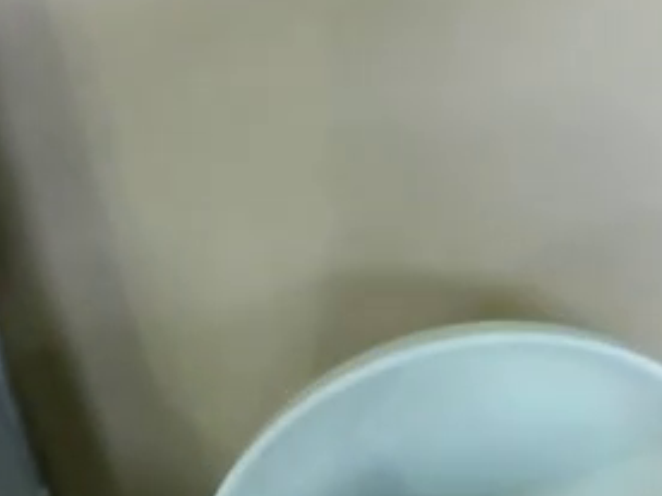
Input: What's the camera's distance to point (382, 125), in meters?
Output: Point (382, 125) sits about 0.174 m away.
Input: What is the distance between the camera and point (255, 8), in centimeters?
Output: Looks like 17.1 cm.
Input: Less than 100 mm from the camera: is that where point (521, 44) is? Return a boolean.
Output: False
